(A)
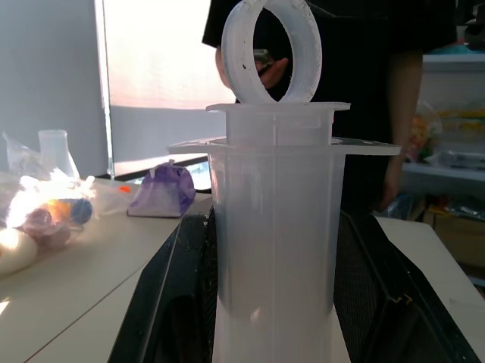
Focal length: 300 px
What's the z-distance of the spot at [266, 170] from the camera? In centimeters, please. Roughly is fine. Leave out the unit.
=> 7
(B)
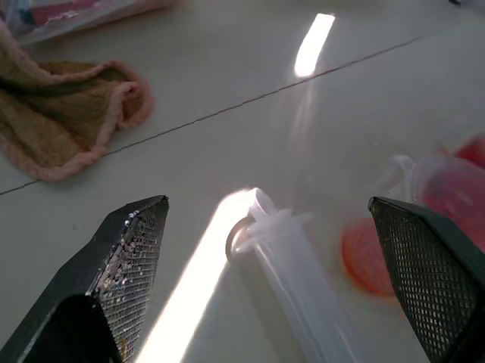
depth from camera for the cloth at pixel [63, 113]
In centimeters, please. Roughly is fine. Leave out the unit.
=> 25
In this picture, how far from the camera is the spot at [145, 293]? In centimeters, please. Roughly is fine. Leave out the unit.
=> 8
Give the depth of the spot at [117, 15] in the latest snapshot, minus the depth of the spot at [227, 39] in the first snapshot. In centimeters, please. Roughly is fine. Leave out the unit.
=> 24
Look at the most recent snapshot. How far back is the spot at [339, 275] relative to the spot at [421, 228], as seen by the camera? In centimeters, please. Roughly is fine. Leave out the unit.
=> 15
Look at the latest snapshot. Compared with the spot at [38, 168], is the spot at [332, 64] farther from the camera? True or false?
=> True.
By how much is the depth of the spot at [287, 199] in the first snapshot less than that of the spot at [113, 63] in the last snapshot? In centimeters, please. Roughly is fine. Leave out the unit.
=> 19
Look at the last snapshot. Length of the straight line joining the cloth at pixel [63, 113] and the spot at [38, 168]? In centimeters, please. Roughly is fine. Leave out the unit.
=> 5
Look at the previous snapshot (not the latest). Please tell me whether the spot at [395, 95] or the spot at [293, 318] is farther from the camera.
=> spot at [395, 95]
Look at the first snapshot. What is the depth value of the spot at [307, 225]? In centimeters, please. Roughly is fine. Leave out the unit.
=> 8
